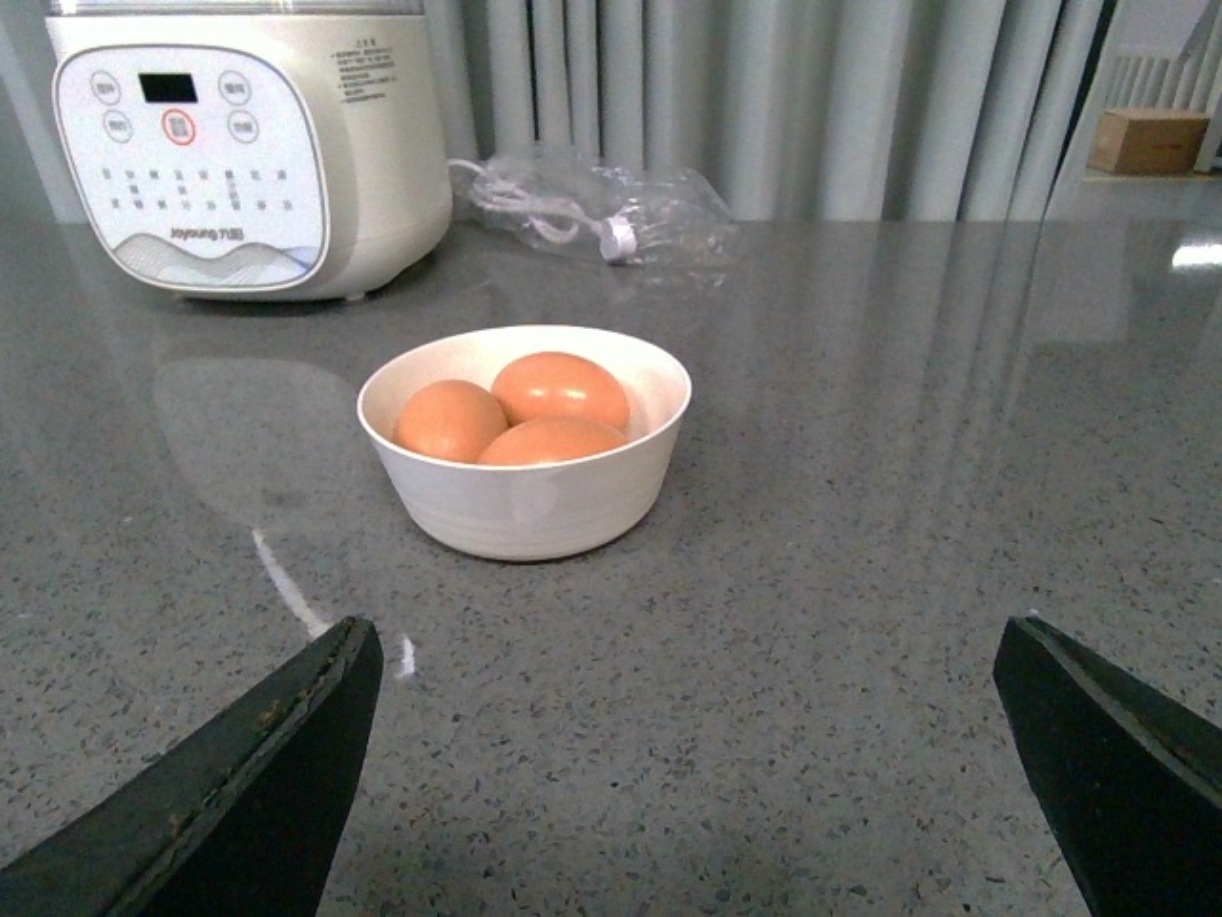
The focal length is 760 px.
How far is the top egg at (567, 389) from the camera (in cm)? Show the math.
Real size ≈ 5.2 cm
Edges: (493, 384), (625, 393)
Size in the image = √((625 - 493)² + (393 - 384)²) = 132 px
Distance = focal length · real size / size in the image = 760 · 5.2 / 132 = 29.9 cm
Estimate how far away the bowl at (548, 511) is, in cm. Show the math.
Real size ≈ 9.6 cm
Edges: (373, 443), (673, 443)
Size in the image = 673 - 373 = 300 px
Distance = focal length · real size / size in the image = 760 · 9.6 / 300 = 24.3 cm
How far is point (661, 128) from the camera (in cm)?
65.8
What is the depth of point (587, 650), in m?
0.225
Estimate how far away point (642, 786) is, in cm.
18.5
